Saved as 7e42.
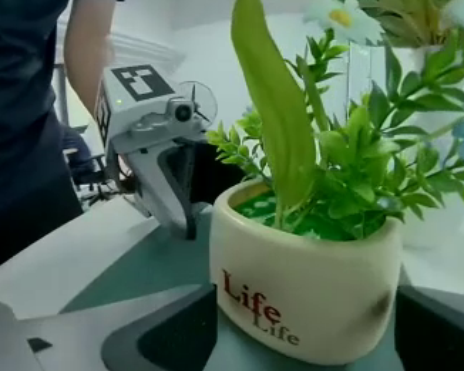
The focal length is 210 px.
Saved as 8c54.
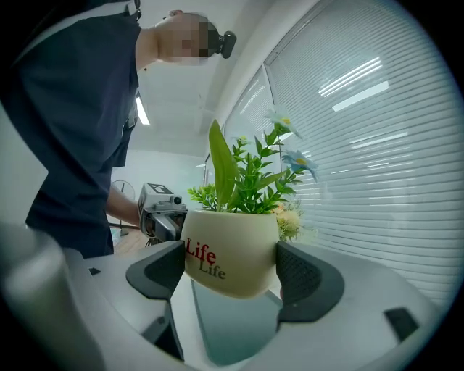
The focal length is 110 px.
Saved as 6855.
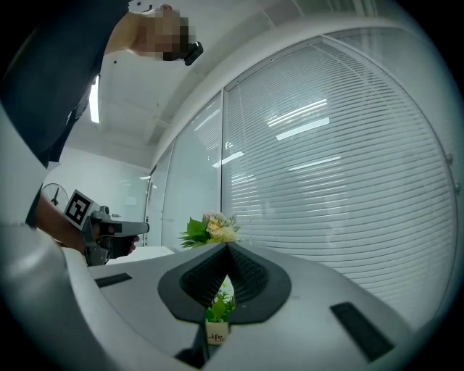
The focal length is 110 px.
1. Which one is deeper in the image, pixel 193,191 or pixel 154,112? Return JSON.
{"result": "pixel 154,112"}
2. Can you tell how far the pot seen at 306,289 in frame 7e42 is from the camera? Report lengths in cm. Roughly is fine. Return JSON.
{"result_cm": 9}
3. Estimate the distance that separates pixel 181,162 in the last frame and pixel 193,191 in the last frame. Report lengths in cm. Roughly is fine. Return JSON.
{"result_cm": 48}
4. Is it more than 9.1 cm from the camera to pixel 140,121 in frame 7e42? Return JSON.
{"result": true}
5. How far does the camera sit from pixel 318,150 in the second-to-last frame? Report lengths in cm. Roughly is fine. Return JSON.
{"result_cm": 39}
